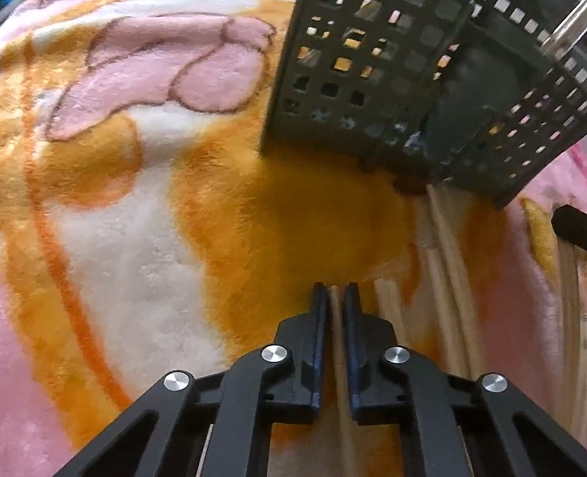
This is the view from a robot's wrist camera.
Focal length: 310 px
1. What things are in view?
Gripper, pale sticks, perforated basket, printed cloth
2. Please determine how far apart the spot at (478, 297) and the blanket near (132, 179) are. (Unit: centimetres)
18.6cm
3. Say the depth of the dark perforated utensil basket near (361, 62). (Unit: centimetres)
11.5cm
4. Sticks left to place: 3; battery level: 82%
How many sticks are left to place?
3 sticks
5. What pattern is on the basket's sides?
Rows of small square holes
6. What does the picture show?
A black gripper holds a thin pale stick near a dark perforated basket, with more sticks lying on a colourful printed cloth.
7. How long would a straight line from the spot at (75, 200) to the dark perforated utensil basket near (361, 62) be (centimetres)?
14.0cm
